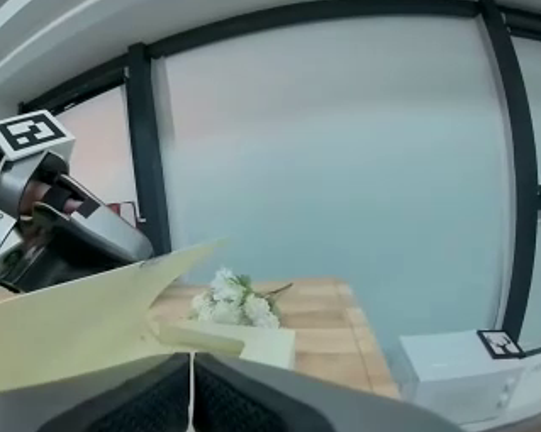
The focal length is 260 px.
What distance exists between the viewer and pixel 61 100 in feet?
3.390

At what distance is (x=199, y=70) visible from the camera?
106.0cm

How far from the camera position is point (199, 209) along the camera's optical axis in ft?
3.681

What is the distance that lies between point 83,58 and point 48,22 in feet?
0.845

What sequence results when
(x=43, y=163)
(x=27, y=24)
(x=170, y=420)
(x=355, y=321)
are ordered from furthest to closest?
(x=27, y=24) → (x=355, y=321) → (x=43, y=163) → (x=170, y=420)

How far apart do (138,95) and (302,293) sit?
105.8 cm

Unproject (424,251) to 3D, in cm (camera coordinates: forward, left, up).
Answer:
(106.6, -65.4, -14.0)

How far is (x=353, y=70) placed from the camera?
1019 mm

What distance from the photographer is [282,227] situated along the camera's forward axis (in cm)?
109.8

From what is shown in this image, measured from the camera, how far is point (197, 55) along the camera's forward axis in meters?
1.052

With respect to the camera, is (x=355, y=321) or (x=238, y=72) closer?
(x=355, y=321)

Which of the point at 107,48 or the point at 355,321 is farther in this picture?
the point at 107,48

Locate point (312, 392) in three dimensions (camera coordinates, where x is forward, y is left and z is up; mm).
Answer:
(71, -16, -53)

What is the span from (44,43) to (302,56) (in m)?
1.162

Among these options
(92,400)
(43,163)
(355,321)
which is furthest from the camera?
(355,321)

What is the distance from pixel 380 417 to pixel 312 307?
520 millimetres

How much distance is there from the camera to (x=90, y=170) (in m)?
1.125

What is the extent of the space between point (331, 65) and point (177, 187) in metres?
0.856

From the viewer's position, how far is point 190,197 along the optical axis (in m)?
1.121

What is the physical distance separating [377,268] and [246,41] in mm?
1116

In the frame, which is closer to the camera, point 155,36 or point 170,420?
point 170,420

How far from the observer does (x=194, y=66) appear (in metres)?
1.060

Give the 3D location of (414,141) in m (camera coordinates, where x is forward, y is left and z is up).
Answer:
(1.030, -0.594, 0.297)
